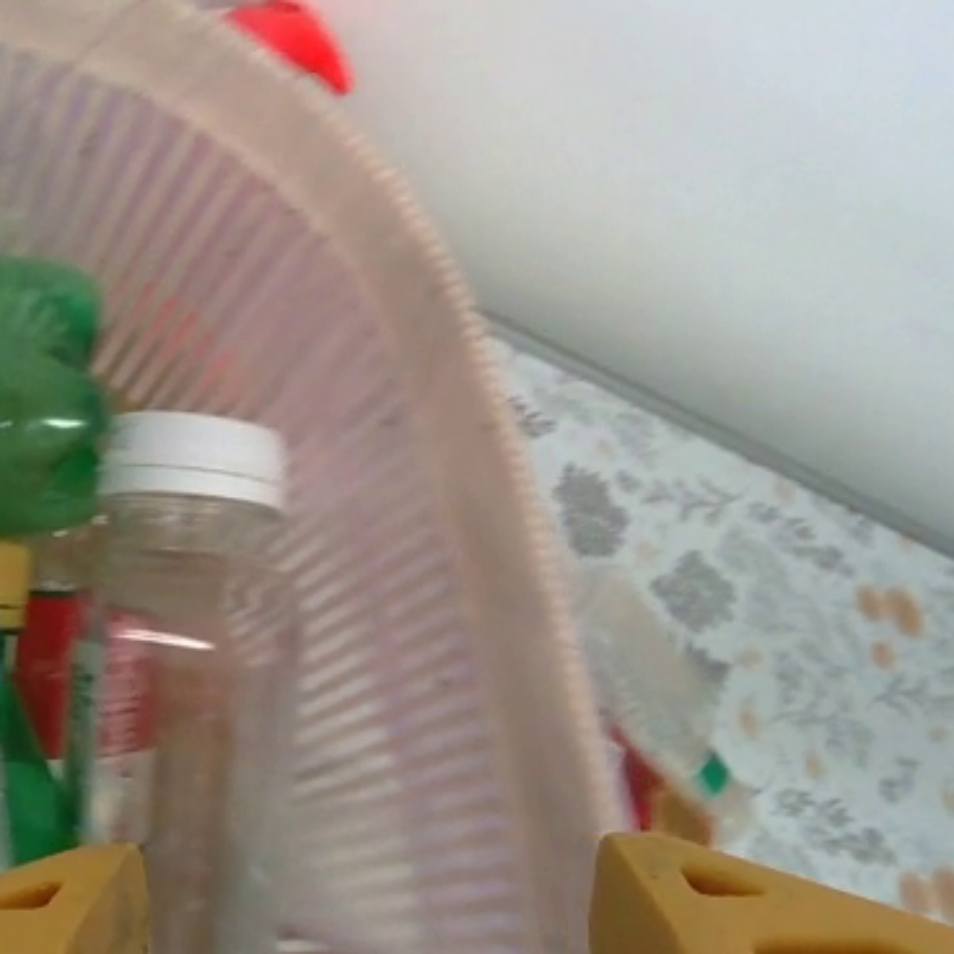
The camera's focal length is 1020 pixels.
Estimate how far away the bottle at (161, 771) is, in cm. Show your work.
Actual size ≈ 4.3 cm
Endpoints: (86, 771), (286, 771)
Size in the image = 286 − 86 = 200 px
Depth = focal length × actual size ÷ size in the image = 1020 × 4.3 ÷ 200 = 21.9 cm
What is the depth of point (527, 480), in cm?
18.1
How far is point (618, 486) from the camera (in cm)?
65.2
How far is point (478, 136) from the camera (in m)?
0.587
